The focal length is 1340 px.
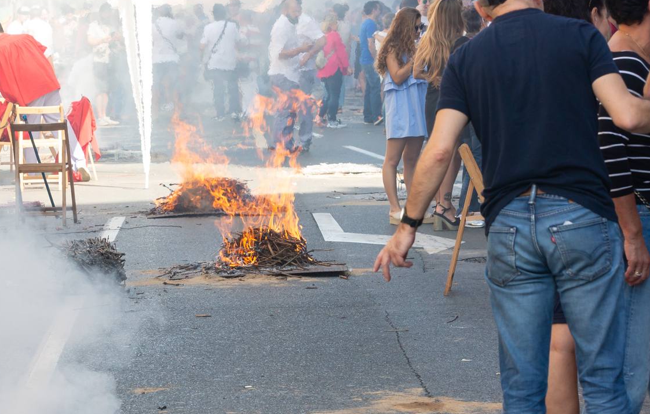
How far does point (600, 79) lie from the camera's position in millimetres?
4083

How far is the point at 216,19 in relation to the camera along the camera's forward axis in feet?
79.1

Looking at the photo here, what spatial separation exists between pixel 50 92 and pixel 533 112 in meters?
11.5

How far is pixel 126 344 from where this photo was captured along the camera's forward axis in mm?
7463

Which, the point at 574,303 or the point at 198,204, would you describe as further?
the point at 198,204

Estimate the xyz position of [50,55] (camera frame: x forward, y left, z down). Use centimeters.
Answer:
(2653, 544, -301)

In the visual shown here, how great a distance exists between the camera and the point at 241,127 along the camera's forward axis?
931 inches

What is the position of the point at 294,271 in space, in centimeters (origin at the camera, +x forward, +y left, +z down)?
(963, 22, 47)

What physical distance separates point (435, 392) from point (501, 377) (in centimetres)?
225

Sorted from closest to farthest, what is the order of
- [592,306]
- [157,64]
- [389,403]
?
[592,306], [389,403], [157,64]

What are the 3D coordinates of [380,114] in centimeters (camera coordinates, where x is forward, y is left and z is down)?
(2512, -103, -171)

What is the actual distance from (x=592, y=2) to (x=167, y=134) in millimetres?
18125

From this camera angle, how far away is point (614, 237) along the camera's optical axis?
13.5 ft

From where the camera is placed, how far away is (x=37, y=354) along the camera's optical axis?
23.0 feet

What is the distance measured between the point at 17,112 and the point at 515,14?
10.8 m

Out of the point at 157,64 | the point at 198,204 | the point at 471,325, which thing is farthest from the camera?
the point at 157,64

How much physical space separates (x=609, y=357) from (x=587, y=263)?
309mm

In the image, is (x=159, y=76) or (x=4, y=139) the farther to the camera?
(x=159, y=76)

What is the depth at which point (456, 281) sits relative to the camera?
371 inches

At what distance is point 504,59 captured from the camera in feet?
13.6

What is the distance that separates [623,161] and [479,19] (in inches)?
271

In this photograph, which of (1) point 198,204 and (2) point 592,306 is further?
(1) point 198,204

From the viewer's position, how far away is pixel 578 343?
4165 millimetres
